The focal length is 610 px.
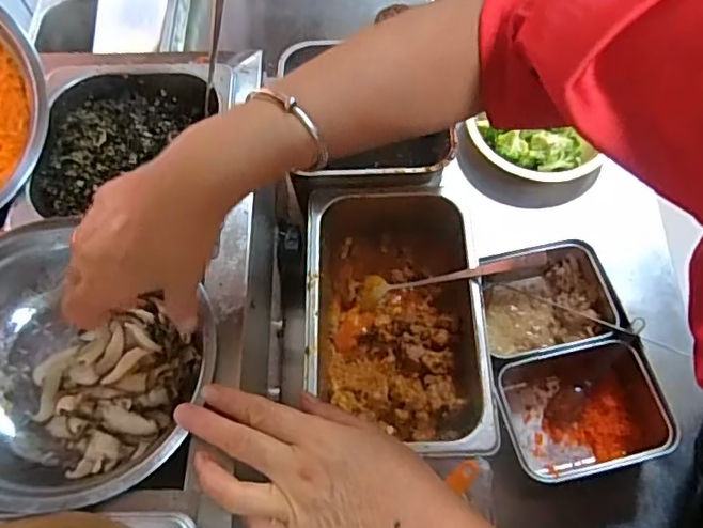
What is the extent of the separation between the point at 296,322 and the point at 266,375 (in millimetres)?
146

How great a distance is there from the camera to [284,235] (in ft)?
2.005

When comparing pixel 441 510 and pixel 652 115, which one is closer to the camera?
pixel 652 115

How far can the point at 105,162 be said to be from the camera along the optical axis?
50.6 centimetres

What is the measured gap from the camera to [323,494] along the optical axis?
0.352 meters

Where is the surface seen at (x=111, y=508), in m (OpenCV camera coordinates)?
(-0.143, 0.146, 0.366)

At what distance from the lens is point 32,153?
47.6cm

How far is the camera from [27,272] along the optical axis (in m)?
0.430

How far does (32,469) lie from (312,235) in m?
0.303

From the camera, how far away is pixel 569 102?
0.300m

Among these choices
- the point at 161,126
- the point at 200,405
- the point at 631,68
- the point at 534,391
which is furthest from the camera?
the point at 534,391

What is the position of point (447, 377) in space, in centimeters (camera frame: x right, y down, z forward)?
(8.7, 10.4, 56.0)

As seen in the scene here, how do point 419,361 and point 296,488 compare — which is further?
point 419,361

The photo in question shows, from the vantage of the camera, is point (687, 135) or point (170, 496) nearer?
point (687, 135)

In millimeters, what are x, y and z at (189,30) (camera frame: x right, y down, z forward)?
(-237, -342, 897)

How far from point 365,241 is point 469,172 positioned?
0.151m

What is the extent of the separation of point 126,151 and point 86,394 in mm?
215

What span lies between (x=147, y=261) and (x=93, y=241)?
1.29 inches

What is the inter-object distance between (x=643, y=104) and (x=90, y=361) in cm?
36.7

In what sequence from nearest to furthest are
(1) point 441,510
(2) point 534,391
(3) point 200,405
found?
(1) point 441,510, (3) point 200,405, (2) point 534,391

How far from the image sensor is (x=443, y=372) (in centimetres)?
56.2

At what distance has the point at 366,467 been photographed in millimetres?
358

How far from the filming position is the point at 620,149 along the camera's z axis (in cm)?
31.1
